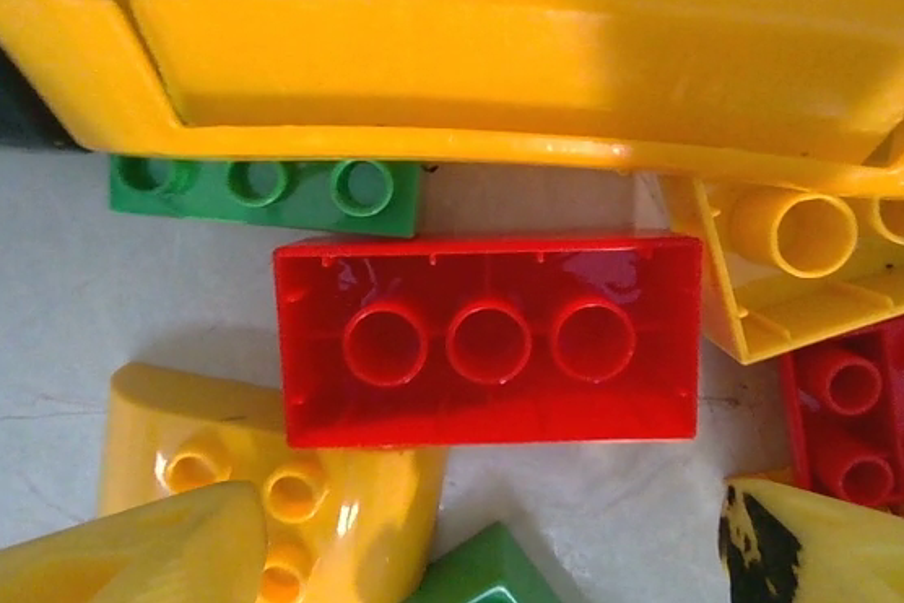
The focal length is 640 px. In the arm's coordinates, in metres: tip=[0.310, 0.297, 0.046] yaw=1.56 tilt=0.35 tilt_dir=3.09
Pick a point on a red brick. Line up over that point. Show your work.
Red brick: at (488, 342)
Where the gripper would land: (487, 437)
Offset right in the image ≈ 0.000 m
Offset up in the image ≈ 0.023 m
Image right, in the arm's axes = (cos(yaw), sin(yaw)) = (cos(1.56), sin(1.56)) = (0.011, 1.000)
Image up, in the arm's axes = (-sin(yaw), cos(yaw)) = (-1.000, 0.011)
Move = offset right * image right + offset up * image up = 0.000 * (0.011, 1.000) + 0.023 * (-1.000, 0.011) = (-0.023, 0.000) m
Target = tip + move = (0.310, 0.297) + (-0.023, 0.000) = (0.287, 0.297) m
Distance to move = sqrt((-0.023)^2 + 0.000^2) = 0.023 m
Lined up to begin with (within 0.02 m)? 0.023 >= 0.02, so no
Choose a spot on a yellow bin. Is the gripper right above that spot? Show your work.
Yellow bin: at (456, 44)
Where the gripper would land: (487, 437)
Offset right in the image ≈ -0.004 m
Offset up in the image ≈ 0.063 m
Image right, in the arm's axes = (cos(yaw), sin(yaw)) = (cos(1.56), sin(1.56)) = (0.011, 1.000)
Image up, in the arm's axes = (-sin(yaw), cos(yaw)) = (-1.000, 0.011)
Move = offset right * image right + offset up * image up = -0.004 * (0.011, 1.000) + 0.063 * (-1.000, 0.011) = (-0.063, -0.003) m
Target = tip + move = (0.310, 0.297) + (-0.063, -0.003) = (0.247, 0.294) m
Distance to move = sqrt((-0.063)^2 + (-0.003)^2) = 0.063 m
Lined up (within 0.02 m)? 0.063 >= 0.02, so no
